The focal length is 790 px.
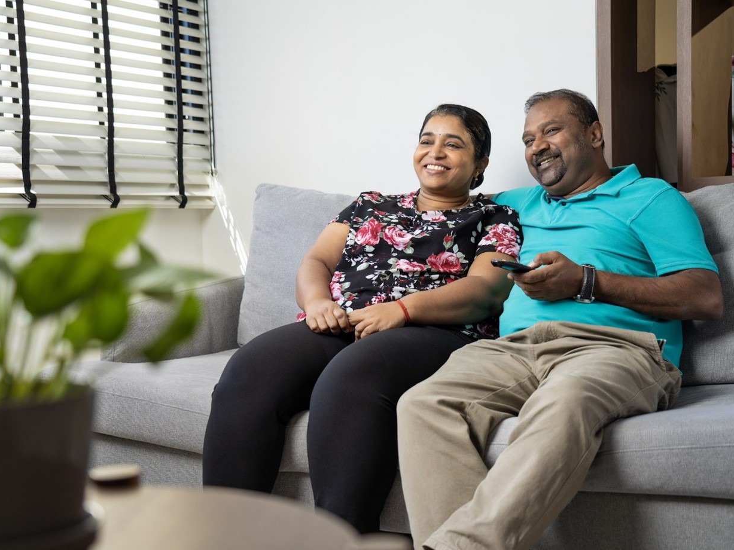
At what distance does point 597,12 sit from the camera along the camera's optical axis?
7.39 ft

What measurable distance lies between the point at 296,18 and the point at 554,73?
1.04 metres

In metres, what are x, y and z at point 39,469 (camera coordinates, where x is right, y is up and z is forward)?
(-0.23, -0.14, 0.55)

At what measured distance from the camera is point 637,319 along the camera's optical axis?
1.70m

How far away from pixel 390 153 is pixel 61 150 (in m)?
1.13

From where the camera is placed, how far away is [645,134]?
2.41 m

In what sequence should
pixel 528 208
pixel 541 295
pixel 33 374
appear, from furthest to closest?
pixel 528 208 > pixel 541 295 > pixel 33 374

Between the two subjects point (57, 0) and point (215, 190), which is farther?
point (215, 190)

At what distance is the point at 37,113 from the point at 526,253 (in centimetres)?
171

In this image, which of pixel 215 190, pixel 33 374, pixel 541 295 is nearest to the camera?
pixel 33 374

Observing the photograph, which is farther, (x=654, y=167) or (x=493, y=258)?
(x=654, y=167)

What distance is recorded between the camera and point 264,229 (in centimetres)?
238

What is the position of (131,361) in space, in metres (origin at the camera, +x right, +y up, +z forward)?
(-0.64, -0.24, 2.16)

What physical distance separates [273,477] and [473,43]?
154cm

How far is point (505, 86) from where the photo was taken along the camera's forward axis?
2.45 m

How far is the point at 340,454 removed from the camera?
1.50 meters

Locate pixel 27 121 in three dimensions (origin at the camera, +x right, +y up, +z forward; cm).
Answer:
(-111, 50, 258)

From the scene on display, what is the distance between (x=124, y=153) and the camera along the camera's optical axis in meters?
2.88

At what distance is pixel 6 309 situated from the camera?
0.53m

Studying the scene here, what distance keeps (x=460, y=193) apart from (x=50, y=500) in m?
1.68

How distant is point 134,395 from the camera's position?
1.84 meters

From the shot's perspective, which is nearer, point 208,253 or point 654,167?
point 654,167

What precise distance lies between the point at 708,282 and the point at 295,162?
169 cm
